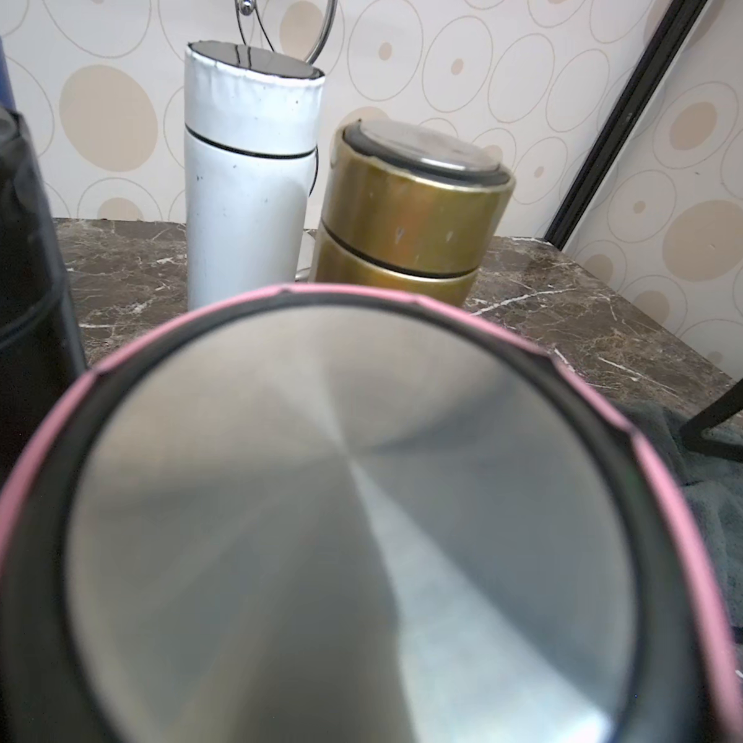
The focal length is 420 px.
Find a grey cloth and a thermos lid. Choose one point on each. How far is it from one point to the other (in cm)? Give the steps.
Grey cloth: pixel (729, 512), depth: about 32.9 cm
Thermos lid: pixel (254, 91), depth: about 16.8 cm
Offset in the image plane: about 41.2 cm
Depth offset = 32.9 - 16.8 = 16.1 cm
Straight-line distance = sqrt(offset in the image plane^2 + depth offset^2) = sqrt(41.2^2 + 16.1^2) = 44.2 cm
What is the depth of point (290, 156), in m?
0.188
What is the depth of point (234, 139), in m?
0.178
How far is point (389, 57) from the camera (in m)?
0.539
